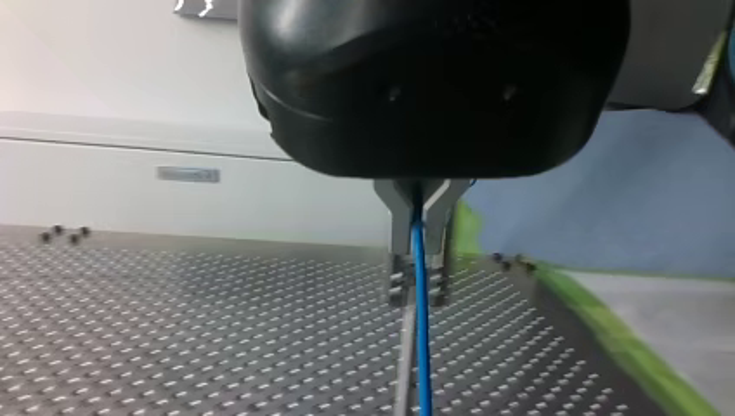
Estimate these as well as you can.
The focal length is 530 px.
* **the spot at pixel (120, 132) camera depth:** 110.9 centimeters
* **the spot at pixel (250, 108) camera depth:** 127.9 centimeters
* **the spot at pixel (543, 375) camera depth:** 41.0 centimeters
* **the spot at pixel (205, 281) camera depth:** 51.4 centimeters
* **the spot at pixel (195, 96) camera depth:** 126.4 centimeters
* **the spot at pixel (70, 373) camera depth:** 35.1 centimeters
